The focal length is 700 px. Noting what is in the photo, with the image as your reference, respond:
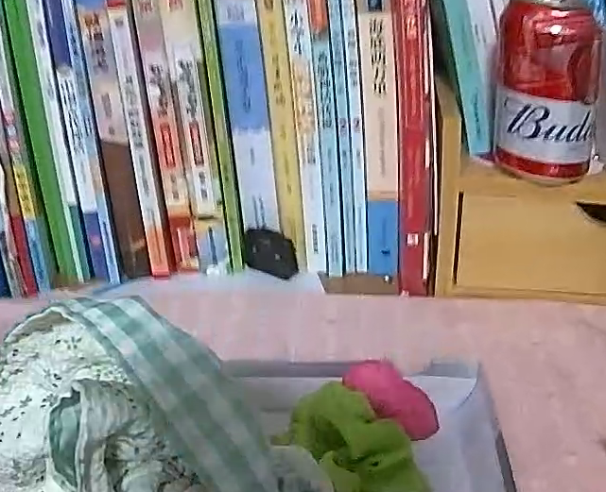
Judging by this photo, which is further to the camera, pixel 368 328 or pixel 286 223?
pixel 286 223

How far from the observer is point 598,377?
1.307ft

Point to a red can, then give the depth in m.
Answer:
(546, 86), 0.407 m

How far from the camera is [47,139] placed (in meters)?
0.49

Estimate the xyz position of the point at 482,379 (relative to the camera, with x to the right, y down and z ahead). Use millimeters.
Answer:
(95, 67, 357)

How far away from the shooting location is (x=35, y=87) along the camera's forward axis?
0.47 metres

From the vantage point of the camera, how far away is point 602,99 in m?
0.45

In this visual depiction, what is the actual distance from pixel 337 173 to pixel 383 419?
0.24 m

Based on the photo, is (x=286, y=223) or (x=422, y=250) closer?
(x=422, y=250)

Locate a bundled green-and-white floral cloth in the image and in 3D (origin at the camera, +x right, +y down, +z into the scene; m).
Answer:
(131,472), at (-0.030, 0.040, 0.117)

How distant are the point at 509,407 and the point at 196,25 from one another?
308 millimetres

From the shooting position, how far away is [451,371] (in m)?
0.37

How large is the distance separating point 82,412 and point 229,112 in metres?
0.39

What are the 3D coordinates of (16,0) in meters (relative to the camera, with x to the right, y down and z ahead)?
(-0.186, -0.174, 0.434)

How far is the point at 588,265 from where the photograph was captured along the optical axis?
0.46m

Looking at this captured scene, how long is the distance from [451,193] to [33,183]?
0.30m

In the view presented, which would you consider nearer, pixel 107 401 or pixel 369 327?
pixel 107 401

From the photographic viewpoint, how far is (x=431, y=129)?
448 mm

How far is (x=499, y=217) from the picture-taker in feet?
1.51
